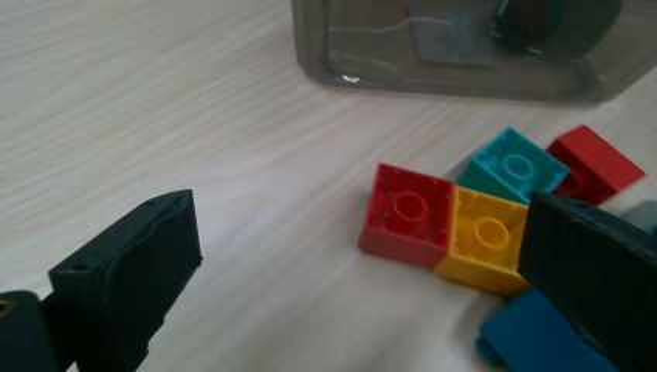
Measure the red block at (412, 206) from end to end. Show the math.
Physical size ≈ 3.6 cm
Edges: (399, 259), (421, 173)
Apparent size = √((421 - 399)² + (259 - 173)²) = 89 px
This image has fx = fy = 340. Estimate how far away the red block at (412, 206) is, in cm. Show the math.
Distance = focal length · physical size / apparent size = 340 · 3.6 / 89 = 13.8 cm
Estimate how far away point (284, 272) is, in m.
0.136
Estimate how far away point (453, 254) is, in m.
0.121
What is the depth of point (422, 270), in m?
0.141
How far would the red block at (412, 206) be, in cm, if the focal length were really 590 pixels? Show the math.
Distance = focal length · physical size / apparent size = 590 · 3.6 / 89 = 23.9 cm
